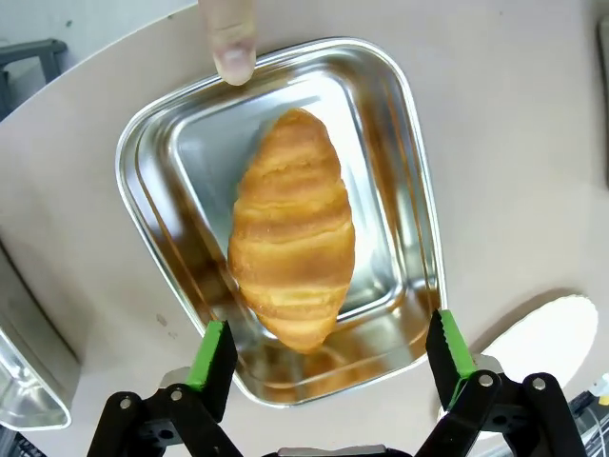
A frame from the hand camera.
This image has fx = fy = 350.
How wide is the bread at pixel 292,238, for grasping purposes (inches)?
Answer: 2.4
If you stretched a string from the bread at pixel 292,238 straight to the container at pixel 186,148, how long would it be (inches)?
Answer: 3.0
